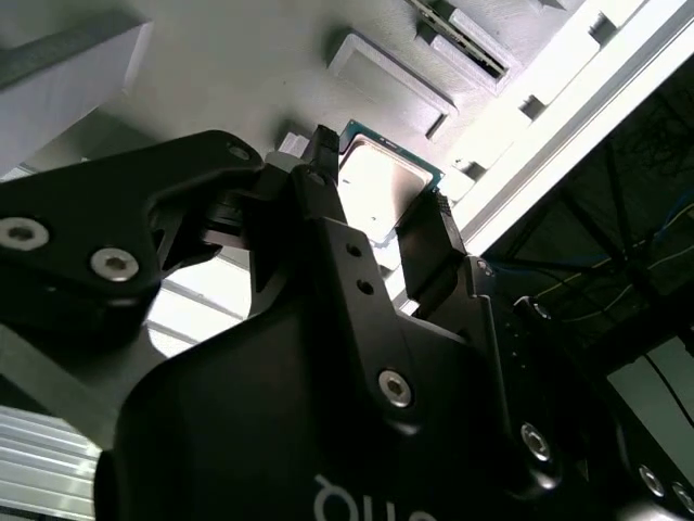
[request] What distance is there between the cpu near (382,185) and the spot at pixel (298,71)? Roughly is fine. Reply in plain English.
[reply] Roughly 73 mm in a straight line.
[request] Is the cpu near (382,185) more than 200 mm from where the picture was taken? Answer yes or no.
[reply] No.
[request] Out of the spot at pixel (425,479) and the spot at pixel (627,291), which is closer in? Reply in plain English.
[reply] The spot at pixel (425,479) is closer to the camera.
[request] Quick one: the spot at pixel (319,466) or the spot at pixel (476,127), which is farther out from the camera? Reply in plain English.
[reply] The spot at pixel (476,127), by depth.
[request] Looking from the camera, how much further away is the spot at pixel (298,71) than the spot at pixel (202,388)? Roughly is fine. Reply in plain English.
[reply] My estimate is 124 mm.
[request] How far does the camera sit from the spot at pixel (113,280)? Roughly is fine. Reply in plain English.
[reply] About 64 mm from the camera.
[request] Determine the distance from the spot at pixel (476,127) to the spot at pixel (319,466). Roughly is fine. Reply in plain English.
[reply] Around 188 mm, point to point.
